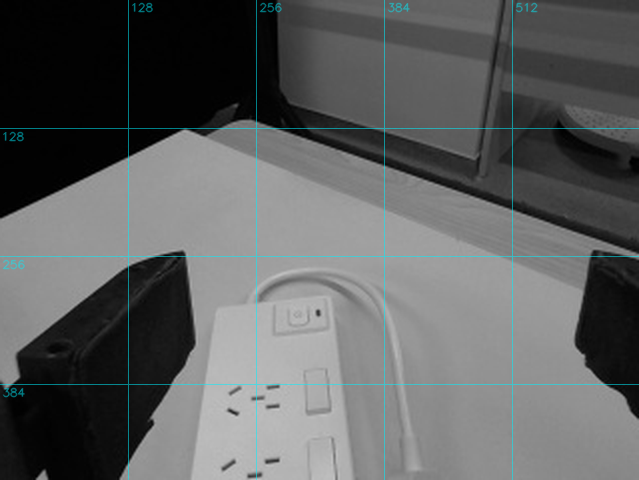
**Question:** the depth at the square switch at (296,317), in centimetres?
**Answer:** 29.7 centimeters

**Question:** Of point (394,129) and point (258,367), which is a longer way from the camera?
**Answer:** Point (394,129)

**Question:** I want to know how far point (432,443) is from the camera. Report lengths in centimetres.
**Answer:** 25.0 centimeters

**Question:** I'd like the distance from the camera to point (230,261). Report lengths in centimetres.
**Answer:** 38.6 centimeters

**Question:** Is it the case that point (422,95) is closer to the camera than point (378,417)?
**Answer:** No

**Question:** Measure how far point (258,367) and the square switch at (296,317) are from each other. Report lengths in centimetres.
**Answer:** 4.2 centimeters

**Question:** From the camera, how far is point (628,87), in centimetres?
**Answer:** 110.6 centimeters

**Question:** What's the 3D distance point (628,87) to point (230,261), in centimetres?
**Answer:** 123.3 centimeters

